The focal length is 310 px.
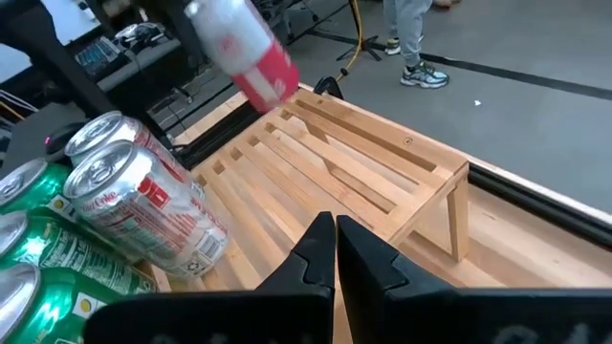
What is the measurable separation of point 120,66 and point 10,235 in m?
0.949

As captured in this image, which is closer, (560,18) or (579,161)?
(579,161)

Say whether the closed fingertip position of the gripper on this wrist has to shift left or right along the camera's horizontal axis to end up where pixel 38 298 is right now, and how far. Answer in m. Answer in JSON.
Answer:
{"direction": "left", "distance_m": 0.142}

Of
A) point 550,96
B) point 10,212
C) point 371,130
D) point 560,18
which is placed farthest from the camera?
point 560,18

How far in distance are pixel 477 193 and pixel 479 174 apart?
26mm

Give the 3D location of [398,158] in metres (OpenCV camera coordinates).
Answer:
(0.079, -0.012, 0.284)

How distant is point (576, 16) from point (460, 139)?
122.5cm

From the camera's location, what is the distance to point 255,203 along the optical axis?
315mm

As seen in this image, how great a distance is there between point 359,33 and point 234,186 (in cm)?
256.9

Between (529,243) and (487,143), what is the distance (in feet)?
4.331

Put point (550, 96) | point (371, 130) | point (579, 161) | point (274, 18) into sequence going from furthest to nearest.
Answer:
point (274, 18) > point (550, 96) > point (579, 161) > point (371, 130)

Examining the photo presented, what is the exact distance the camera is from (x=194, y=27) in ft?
0.936

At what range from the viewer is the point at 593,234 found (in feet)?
1.077

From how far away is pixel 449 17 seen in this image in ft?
7.958

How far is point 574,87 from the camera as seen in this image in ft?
5.052

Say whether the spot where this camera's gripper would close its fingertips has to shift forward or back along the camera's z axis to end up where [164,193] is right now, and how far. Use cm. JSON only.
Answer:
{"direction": "forward", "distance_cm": 11.1}

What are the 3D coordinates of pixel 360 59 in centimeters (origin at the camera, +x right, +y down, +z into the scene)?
(39.5, -90.3, 248.6)

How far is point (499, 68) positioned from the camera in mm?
1828

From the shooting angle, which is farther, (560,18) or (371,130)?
(560,18)

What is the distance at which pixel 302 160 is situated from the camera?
12.99 inches

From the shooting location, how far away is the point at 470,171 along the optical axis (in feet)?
1.397

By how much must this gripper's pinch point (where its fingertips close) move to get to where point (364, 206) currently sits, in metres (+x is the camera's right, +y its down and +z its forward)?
(0.034, 0.011, 0.153)

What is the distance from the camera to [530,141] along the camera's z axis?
4.673 ft

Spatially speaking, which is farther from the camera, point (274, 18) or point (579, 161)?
point (274, 18)

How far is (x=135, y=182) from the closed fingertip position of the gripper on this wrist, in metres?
0.159

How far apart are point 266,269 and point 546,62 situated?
6.957 feet

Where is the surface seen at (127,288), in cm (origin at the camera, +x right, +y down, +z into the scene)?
(-14.2, 9.0, 23.5)
